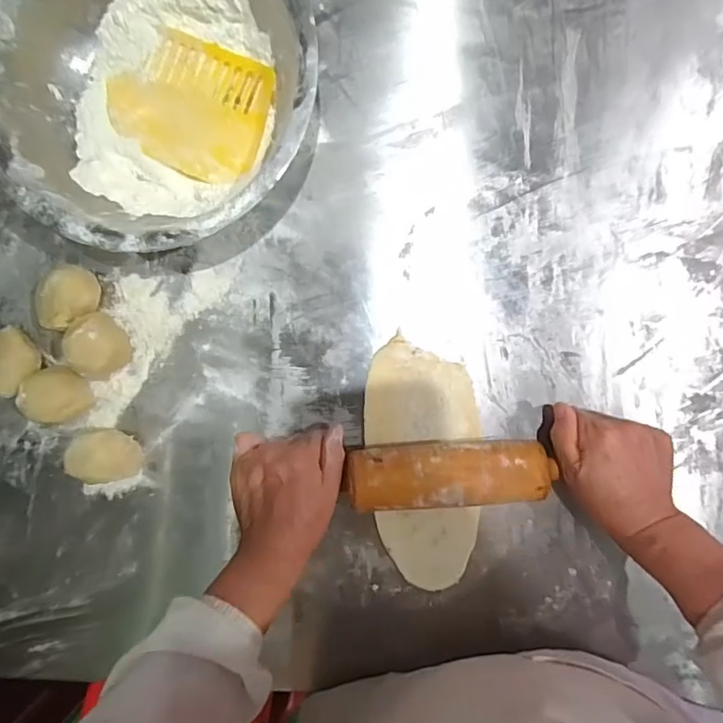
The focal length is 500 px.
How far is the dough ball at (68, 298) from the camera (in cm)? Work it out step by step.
Edges: (34, 298), (101, 298)
Real size ≈ 6.2 cm
Size in pixels = 101 - 34 = 67 px
Distance from the camera = focal length * real size / size in pixels = 500 * 6.2 / 67 = 46.3 cm
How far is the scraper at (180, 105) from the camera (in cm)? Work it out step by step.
Edges: (107, 81), (262, 142)
Real size ≈ 15.3 cm
Size in pixels = sqrt((262 - 107)^2 + (142 - 81)^2) = 167 px
Distance from the camera = focal length * real size / size in pixels = 500 * 15.3 / 167 = 45.8 cm
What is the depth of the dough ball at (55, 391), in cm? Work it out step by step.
Edges: (15, 399), (95, 399)
Real size ≈ 7.3 cm
Size in pixels = 95 - 15 = 80 px
Distance from the camera = focal length * real size / size in pixels = 500 * 7.3 / 80 = 45.6 cm
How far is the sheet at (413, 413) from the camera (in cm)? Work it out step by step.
Edges: (423, 349), (423, 590)
Real size ≈ 22.7 cm
Size in pixels = 590 - 349 = 241 px
Distance from the camera = focal length * real size / size in pixels = 500 * 22.7 / 241 = 47.1 cm
